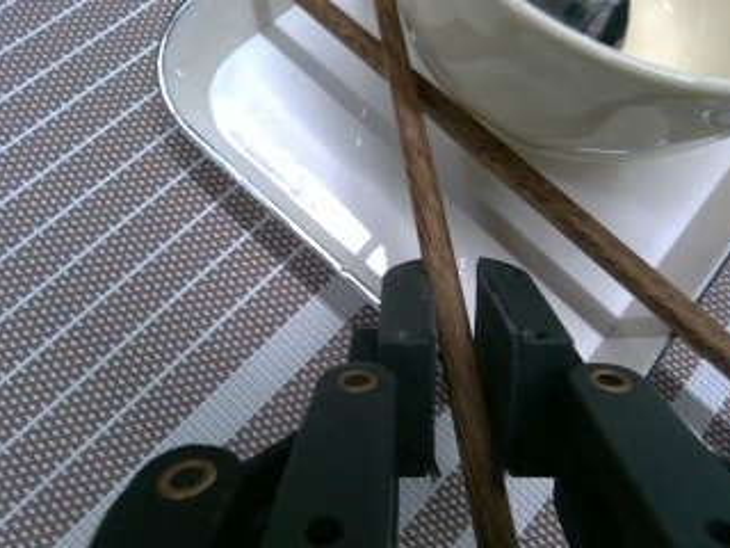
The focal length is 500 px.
* **point 352,67/point 523,510 closer to camera:** point 523,510
* **measured depth of point 208,202:** 13.9 cm
* **farther from camera (point 525,176 vs point 128,131):** point 128,131
* **point 347,297 distance from viewpoint:** 13.3 cm
